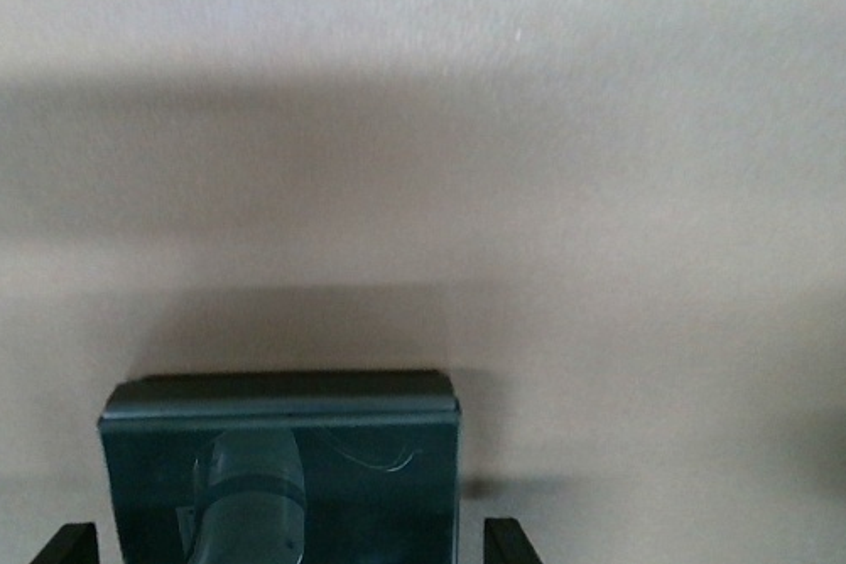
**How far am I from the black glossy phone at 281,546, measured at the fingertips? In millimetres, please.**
35

